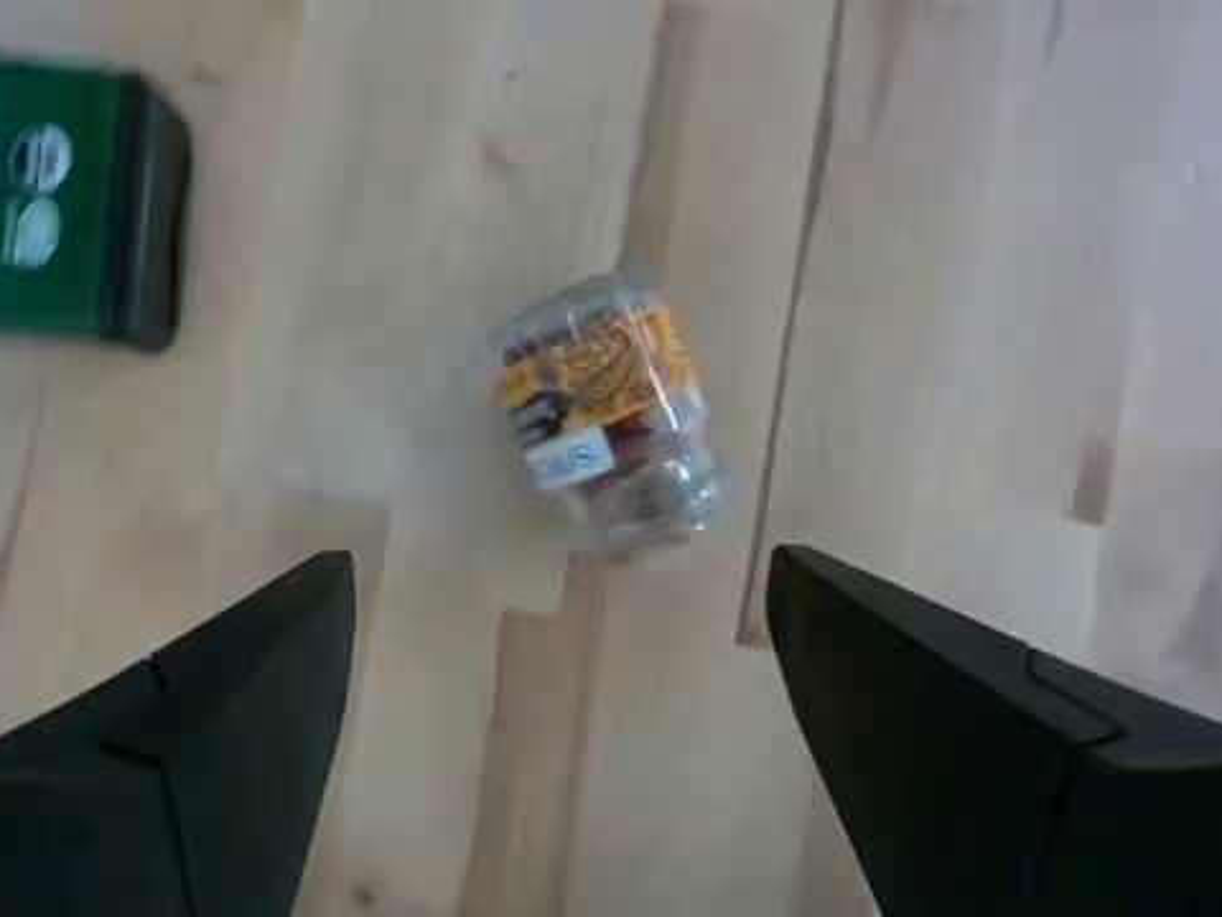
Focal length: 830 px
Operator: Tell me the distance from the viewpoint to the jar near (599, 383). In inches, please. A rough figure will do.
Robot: 7
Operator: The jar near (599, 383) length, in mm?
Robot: 58
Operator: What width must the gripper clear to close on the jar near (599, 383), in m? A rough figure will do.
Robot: 0.04
